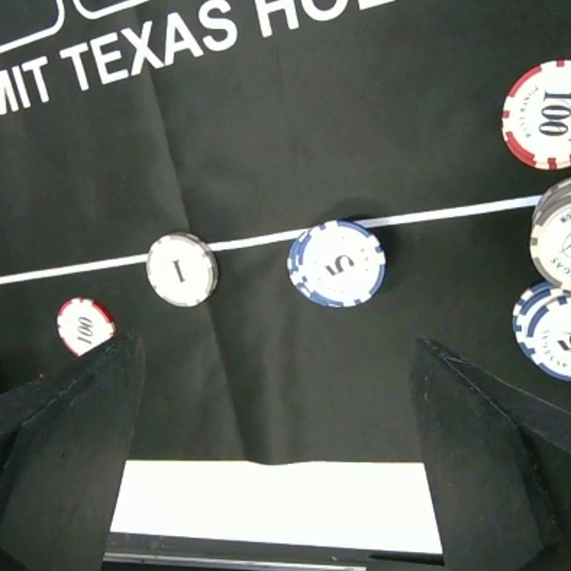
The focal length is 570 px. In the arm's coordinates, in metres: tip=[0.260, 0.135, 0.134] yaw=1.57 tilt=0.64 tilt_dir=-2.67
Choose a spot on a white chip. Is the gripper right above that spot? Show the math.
White chip: pixel (181, 261)
Where the gripper would land: (363, 244)
Offset right in the picture ≈ -0.099 m
Offset up in the picture ≈ -0.022 m
Picture right, in the arm's axes = (cos(yaw), sin(yaw)) = (cos(1.57), sin(1.57)) = (0.001, 1.000)
Picture up, in the arm's axes = (-sin(yaw), cos(yaw)) = (-1.000, 0.001)
Move = offset right · picture right + offset up · picture up = -0.099 · (0.001, 1.000) + (-0.022) · (-1.000, 0.001) = (0.022, -0.099) m
Target = tip + move = (0.260, 0.135) + (0.022, -0.099) = (0.282, 0.036) m
Length of the move = √(0.022² + (-0.099)²) = 0.101 m
Lined up (within 0.02 m)? 0.101 ≥ 0.02, so no
